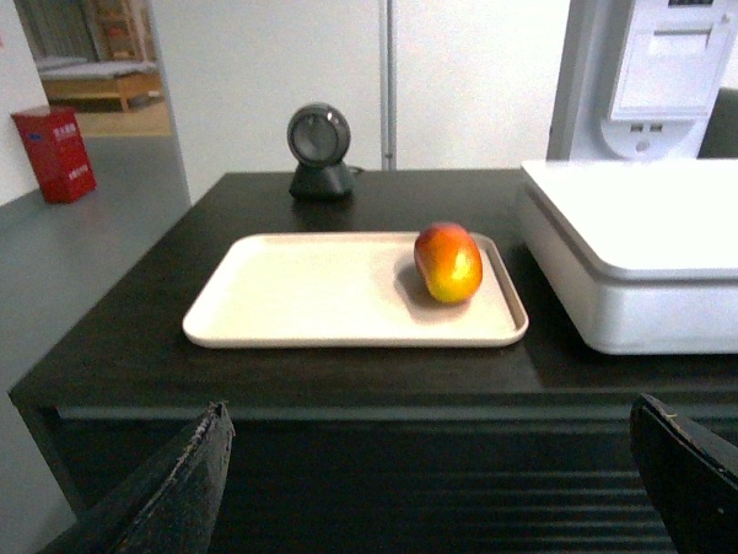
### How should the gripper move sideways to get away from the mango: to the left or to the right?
left

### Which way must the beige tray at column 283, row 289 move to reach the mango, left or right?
right

